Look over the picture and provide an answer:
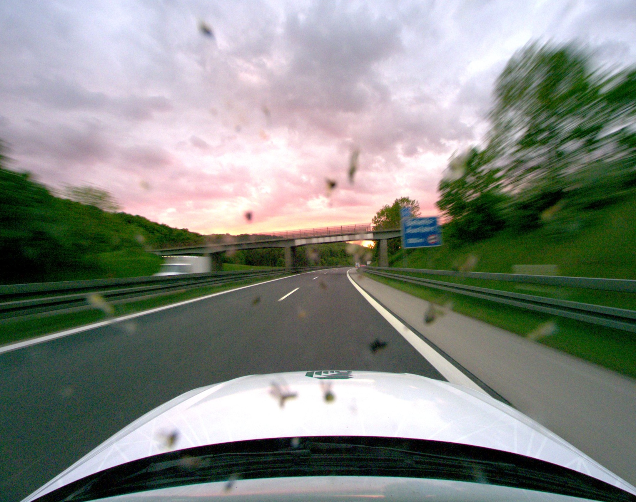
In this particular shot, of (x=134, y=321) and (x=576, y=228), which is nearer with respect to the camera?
(x=134, y=321)

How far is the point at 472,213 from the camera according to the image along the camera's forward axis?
26.4m

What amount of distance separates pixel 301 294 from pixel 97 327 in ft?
29.2

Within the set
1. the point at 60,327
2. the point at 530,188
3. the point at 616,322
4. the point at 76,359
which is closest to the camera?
the point at 616,322

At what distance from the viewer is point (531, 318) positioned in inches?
241

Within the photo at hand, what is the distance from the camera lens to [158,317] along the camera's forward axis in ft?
28.1

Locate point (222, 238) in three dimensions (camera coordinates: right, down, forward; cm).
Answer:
(-1612, -201, 4904)

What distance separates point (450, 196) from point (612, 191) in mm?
10370

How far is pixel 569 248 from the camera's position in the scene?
11.5 m

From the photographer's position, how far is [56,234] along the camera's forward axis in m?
24.7

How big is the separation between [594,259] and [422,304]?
5.89 meters

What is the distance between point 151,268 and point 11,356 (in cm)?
4091

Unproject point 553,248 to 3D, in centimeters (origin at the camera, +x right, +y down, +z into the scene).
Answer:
(1049, -11, 1240)

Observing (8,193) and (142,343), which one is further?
(8,193)

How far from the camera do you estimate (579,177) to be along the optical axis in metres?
14.5

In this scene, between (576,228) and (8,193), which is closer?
(576,228)

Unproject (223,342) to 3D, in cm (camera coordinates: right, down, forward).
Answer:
(-189, 182, 572)

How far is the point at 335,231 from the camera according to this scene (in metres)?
45.6

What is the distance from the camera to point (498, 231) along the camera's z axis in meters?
20.8

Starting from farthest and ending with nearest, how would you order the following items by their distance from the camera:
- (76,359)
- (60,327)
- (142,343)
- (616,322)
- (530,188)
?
1. (530,188)
2. (60,327)
3. (142,343)
4. (76,359)
5. (616,322)

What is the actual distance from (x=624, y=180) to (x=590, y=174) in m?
1.85

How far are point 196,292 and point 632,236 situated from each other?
18.5 metres

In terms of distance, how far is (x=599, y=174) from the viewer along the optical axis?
13.2 meters
